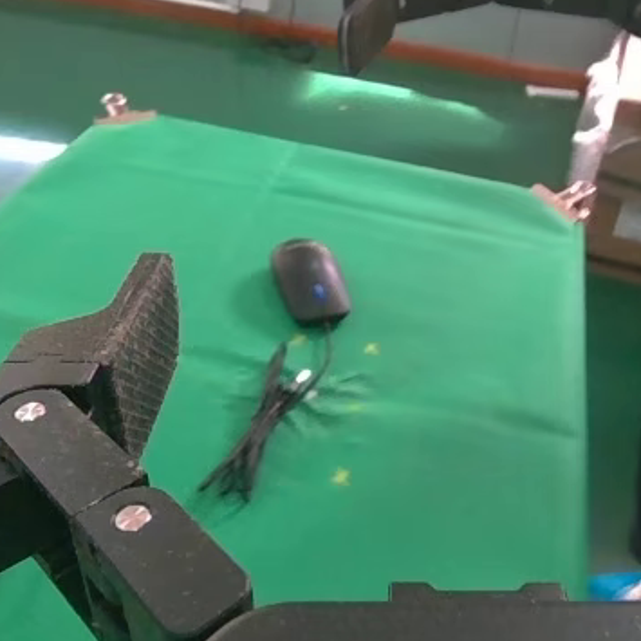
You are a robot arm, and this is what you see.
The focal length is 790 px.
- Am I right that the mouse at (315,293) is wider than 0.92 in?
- Yep
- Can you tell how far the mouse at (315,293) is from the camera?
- 0.680 m
